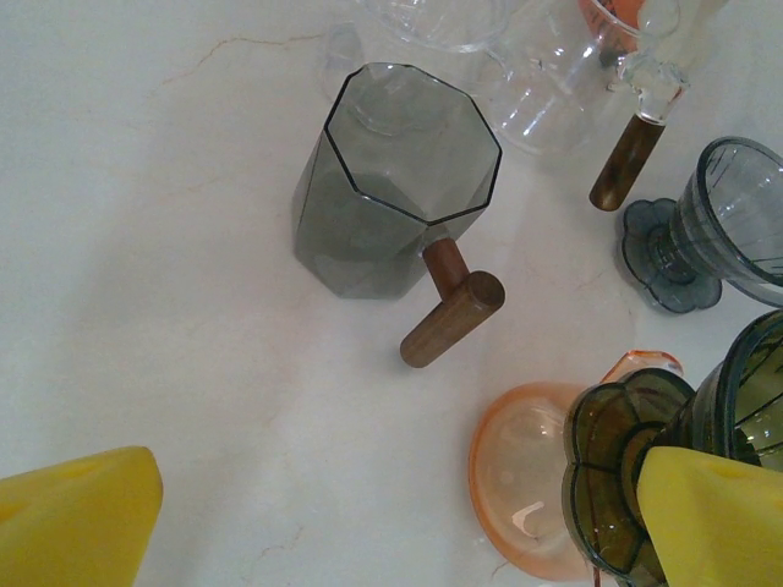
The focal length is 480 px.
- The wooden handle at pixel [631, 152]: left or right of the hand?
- right
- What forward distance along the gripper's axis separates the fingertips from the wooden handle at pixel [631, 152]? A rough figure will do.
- 24 cm
